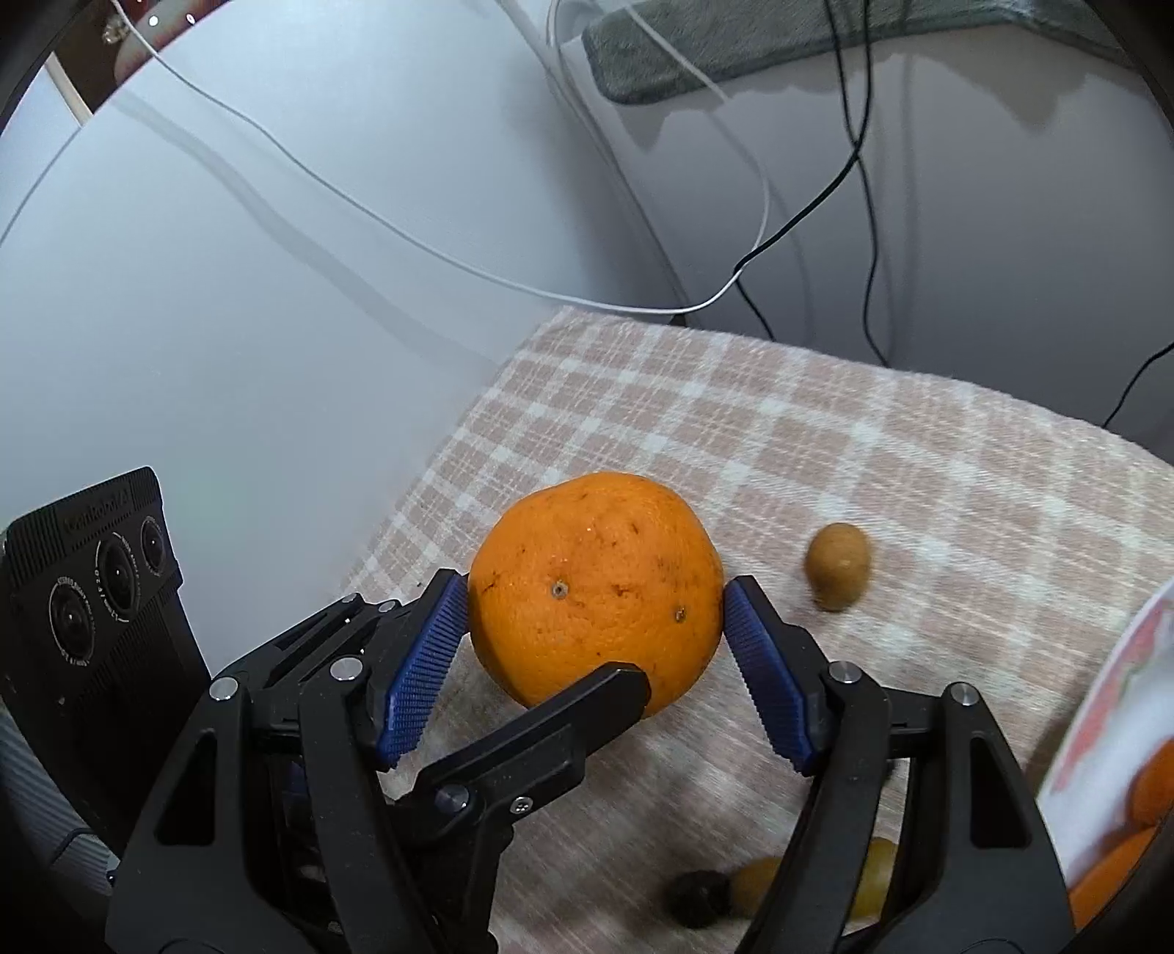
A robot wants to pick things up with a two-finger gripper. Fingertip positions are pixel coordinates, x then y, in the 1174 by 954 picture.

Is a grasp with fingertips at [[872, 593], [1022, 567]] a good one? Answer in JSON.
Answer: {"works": false, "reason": "finger_hits_object"}

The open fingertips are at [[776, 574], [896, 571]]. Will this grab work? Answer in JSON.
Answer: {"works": true}

